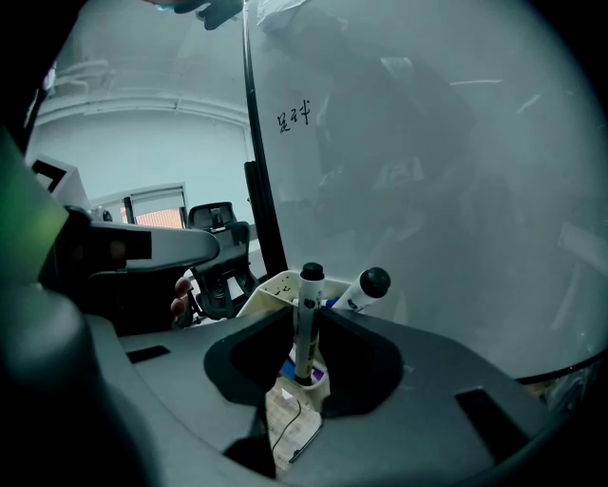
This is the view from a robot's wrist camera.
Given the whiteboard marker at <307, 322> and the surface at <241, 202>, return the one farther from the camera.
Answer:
The surface at <241, 202>, by depth.
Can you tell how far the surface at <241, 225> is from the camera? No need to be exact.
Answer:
Around 99 cm.
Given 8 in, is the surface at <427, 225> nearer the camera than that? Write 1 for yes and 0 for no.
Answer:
1
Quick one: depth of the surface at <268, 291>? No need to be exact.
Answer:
Maybe 18 cm.
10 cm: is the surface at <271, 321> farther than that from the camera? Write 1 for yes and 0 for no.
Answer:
0
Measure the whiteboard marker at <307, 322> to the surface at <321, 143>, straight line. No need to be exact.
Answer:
Roughly 15 cm in a straight line.
